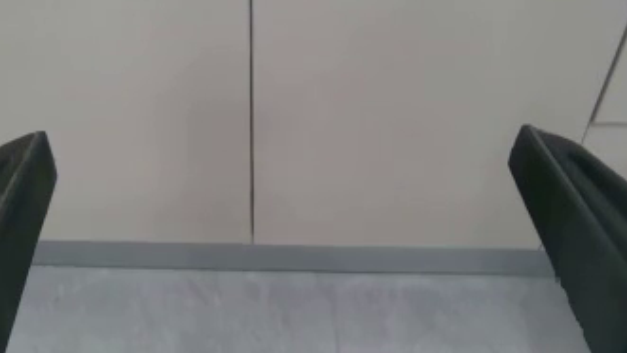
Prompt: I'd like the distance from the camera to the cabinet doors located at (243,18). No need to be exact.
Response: 27 in from the camera.

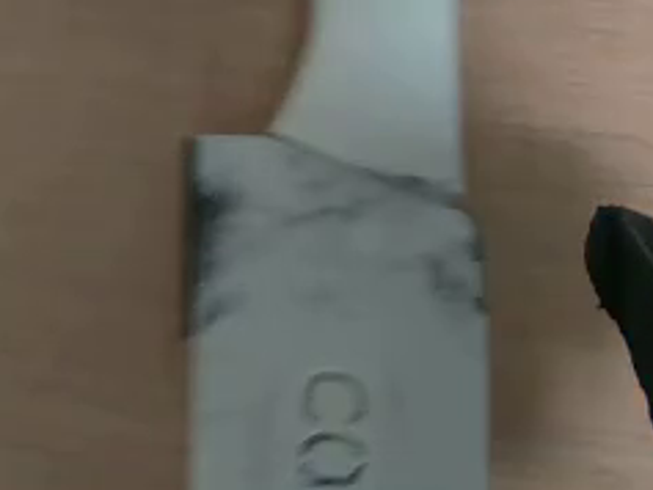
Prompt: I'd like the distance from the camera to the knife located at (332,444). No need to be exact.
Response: 6 in from the camera.

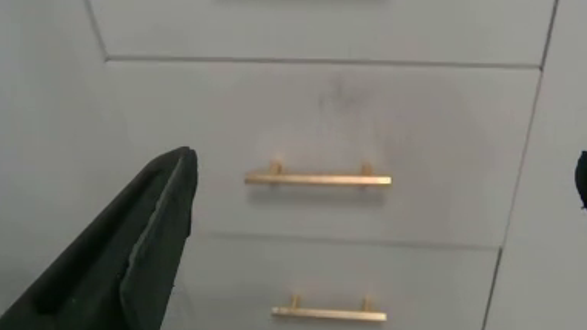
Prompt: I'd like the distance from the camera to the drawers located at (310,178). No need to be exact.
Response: 21 in from the camera.

